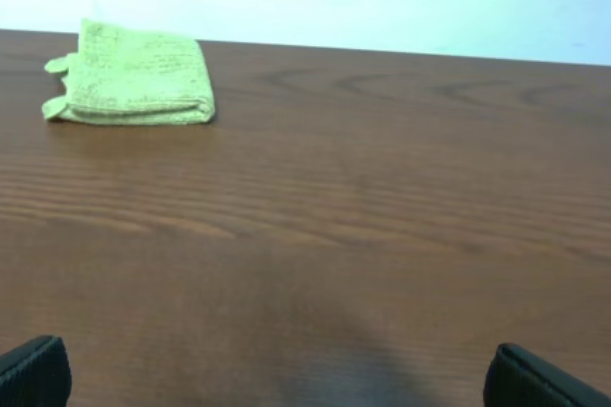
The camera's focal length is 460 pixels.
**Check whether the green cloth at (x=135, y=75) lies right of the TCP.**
no

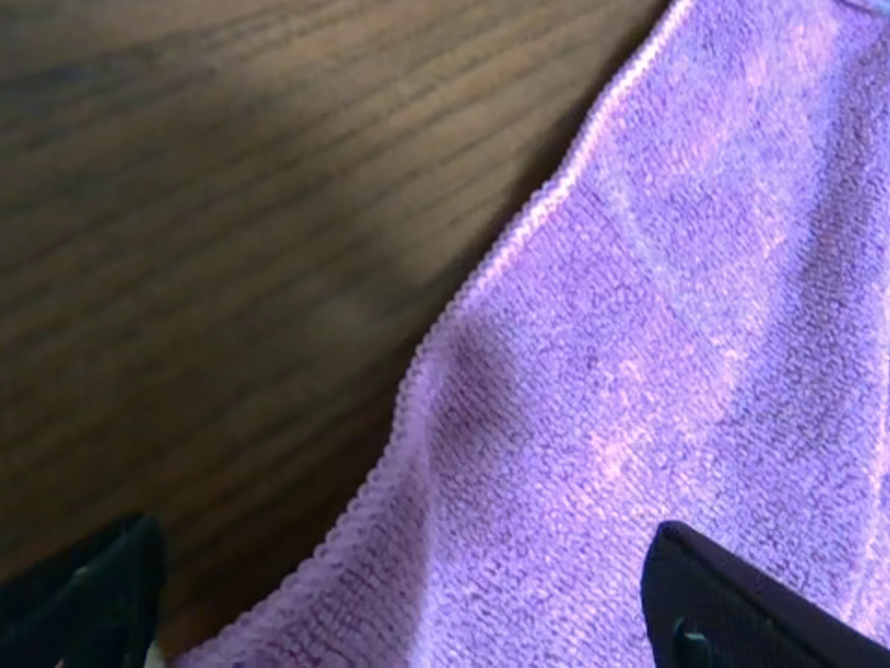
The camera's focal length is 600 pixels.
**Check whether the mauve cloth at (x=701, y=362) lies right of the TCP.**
yes

